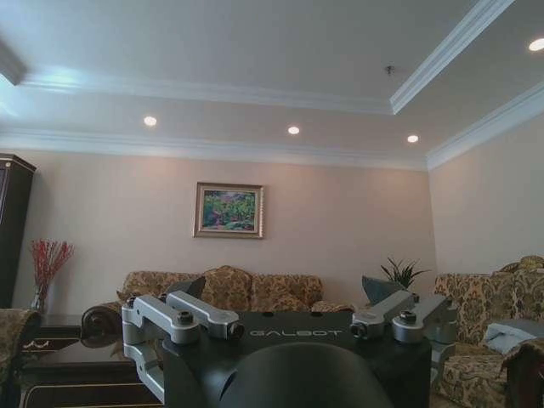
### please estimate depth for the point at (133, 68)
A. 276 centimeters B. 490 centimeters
A

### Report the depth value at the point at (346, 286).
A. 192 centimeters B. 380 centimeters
B

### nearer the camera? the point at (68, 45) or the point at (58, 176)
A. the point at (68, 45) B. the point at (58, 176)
A

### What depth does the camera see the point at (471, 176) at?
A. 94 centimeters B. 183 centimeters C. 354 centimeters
C

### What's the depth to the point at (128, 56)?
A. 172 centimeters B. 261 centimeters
B

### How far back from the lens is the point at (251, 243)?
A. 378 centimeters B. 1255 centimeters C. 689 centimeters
A

